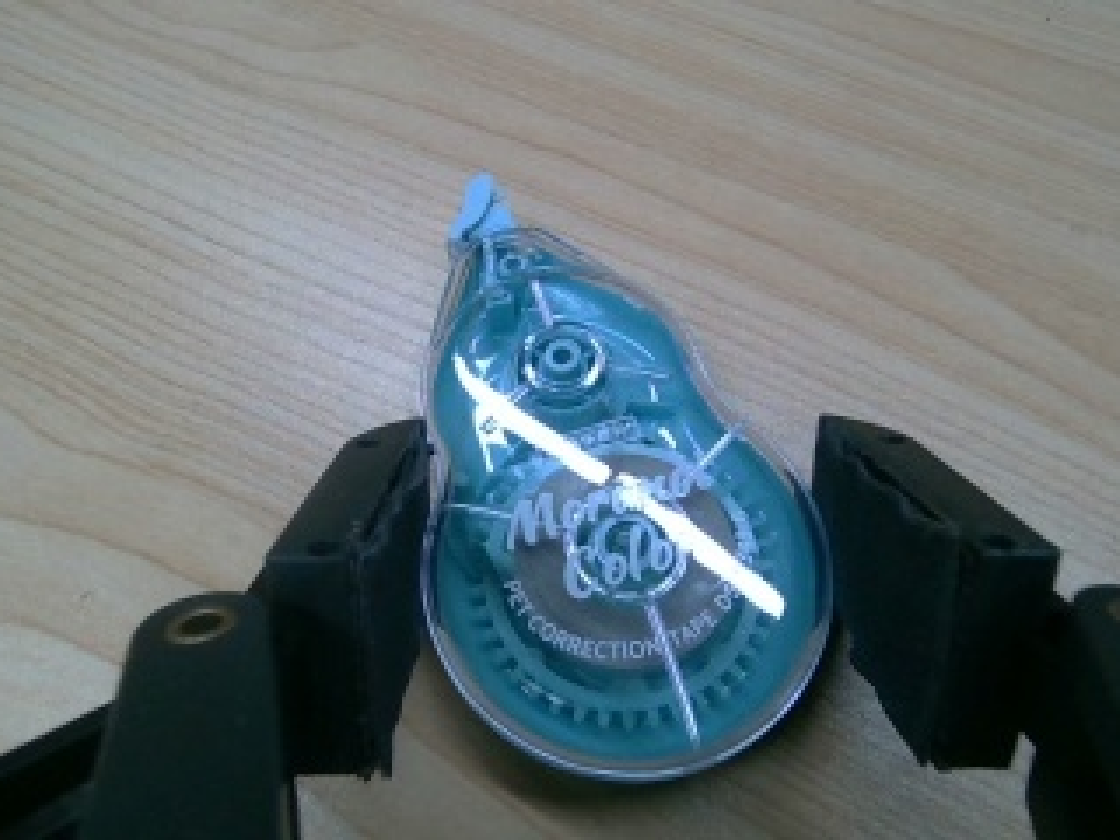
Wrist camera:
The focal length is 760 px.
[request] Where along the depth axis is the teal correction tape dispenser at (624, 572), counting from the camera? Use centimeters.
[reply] 8.0 cm.
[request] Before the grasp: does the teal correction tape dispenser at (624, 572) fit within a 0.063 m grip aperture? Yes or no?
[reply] Yes.
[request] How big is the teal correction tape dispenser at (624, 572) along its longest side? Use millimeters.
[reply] 59 mm.
